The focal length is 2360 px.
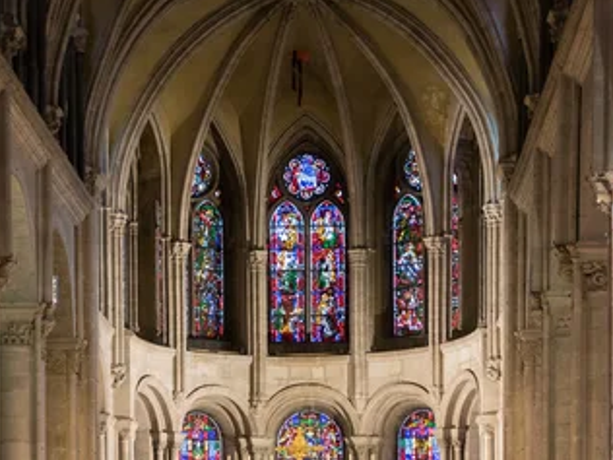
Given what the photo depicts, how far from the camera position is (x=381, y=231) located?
5687 centimetres

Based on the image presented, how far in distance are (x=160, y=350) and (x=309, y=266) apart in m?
4.89

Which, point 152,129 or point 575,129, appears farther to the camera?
point 152,129

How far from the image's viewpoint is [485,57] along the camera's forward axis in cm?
4499

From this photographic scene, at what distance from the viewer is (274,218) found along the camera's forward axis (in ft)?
189

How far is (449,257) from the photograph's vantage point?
54.5 meters

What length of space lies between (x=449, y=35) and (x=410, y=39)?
101 centimetres

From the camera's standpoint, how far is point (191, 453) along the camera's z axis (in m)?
55.8

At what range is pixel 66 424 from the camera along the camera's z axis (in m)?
43.5

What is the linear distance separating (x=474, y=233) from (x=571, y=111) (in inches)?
722

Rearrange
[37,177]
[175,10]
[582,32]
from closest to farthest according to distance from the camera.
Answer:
[582,32]
[37,177]
[175,10]

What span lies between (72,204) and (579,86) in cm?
1228

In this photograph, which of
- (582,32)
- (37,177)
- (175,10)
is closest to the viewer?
(582,32)

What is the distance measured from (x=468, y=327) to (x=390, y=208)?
4.75 metres

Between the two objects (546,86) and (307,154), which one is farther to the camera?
(307,154)

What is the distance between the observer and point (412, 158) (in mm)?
55947

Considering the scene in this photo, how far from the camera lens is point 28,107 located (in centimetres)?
3724

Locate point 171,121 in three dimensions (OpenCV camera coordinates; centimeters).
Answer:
(-310, -250, 5416)

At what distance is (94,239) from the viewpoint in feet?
149

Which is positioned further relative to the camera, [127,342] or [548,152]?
[127,342]

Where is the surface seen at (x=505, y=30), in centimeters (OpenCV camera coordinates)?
(373, -375, 4431)

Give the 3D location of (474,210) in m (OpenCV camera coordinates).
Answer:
(3.80, -0.44, 53.43)

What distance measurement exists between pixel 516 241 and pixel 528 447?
13.6 feet
